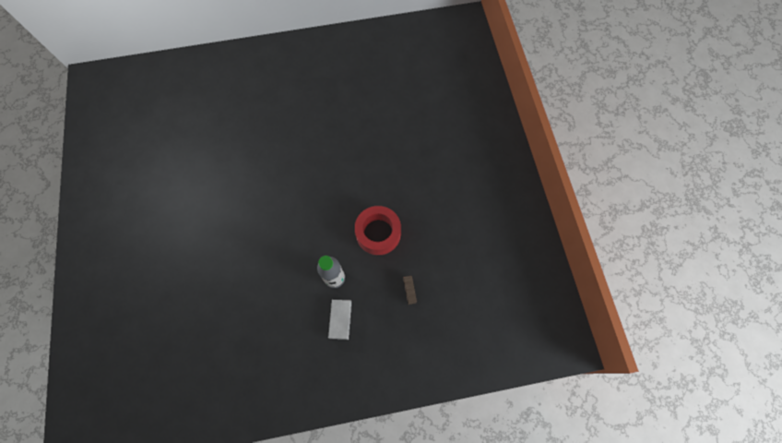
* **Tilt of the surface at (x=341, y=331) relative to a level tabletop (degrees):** 0 degrees
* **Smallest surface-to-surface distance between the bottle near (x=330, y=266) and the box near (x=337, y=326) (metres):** 0.032 m
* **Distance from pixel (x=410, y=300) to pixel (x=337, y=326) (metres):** 0.186 m
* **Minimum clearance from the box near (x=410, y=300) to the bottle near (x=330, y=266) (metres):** 0.147 m
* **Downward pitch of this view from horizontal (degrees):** 71 degrees
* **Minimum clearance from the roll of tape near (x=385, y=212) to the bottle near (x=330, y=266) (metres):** 0.076 m
